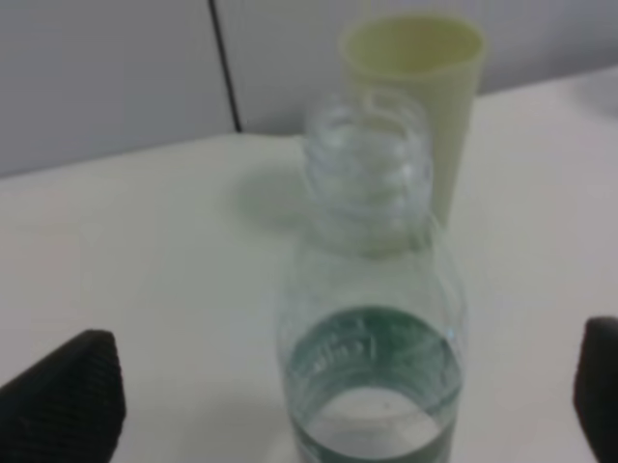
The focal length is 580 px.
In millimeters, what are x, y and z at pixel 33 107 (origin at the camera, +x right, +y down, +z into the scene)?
(-208, -94, 437)

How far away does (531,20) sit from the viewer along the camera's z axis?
19.32 inches

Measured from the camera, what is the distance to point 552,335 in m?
0.27

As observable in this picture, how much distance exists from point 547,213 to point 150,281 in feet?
0.77

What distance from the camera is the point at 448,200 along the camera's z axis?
35.5 centimetres

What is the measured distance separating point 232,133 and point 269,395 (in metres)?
0.28

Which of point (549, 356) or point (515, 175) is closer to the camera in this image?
point (549, 356)

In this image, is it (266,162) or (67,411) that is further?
(266,162)

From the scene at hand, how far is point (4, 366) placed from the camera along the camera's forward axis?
26.5cm

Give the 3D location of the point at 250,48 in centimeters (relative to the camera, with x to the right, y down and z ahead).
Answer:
(-4.8, -14.1, 44.5)

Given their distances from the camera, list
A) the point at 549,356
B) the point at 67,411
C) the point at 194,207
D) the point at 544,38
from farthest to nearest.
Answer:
the point at 544,38 → the point at 194,207 → the point at 549,356 → the point at 67,411

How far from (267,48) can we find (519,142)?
20.1cm

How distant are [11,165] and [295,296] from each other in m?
0.28

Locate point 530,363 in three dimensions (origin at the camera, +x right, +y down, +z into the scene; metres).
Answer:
(0.094, 0.056, 0.257)

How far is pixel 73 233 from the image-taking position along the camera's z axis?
0.35 m

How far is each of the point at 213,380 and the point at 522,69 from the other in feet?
1.33

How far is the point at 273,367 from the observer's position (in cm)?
26.0

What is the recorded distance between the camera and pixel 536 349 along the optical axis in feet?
0.86

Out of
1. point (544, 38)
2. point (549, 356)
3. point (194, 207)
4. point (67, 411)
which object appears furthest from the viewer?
point (544, 38)

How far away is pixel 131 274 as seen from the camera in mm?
318

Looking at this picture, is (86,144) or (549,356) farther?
(86,144)

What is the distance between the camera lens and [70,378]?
0.340ft
